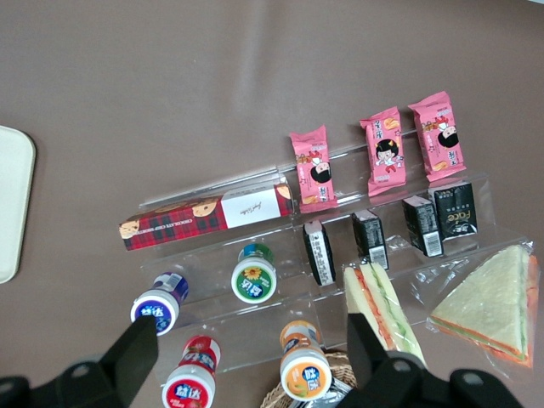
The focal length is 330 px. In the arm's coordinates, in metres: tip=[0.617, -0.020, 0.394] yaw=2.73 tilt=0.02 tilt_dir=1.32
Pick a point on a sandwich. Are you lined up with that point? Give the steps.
Sandwich: at (488, 310)
Where the gripper would land: (268, 211)
Gap right in the image ≈ 0.247 m
Gap up in the image ≈ -0.103 m
Image right, in the arm's axes = (cos(yaw), sin(yaw)) = (cos(2.73), sin(2.73)) = (-0.916, 0.400)
Image up, in the arm's axes = (-sin(yaw), cos(yaw)) = (-0.400, -0.916)
Move = gap right × image right + gap up × image up = 0.247 × (-0.916, 0.400) + (-0.103) × (-0.400, -0.916) = (-0.185, 0.193) m
Target = tip + move = (0.617, -0.020) + (-0.185, 0.193) = (0.432, 0.173) m
Distance to move = √((-0.185)² + 0.193²) = 0.267 m
Lined up (within 0.02 m)? 0.267 ≥ 0.02, so no
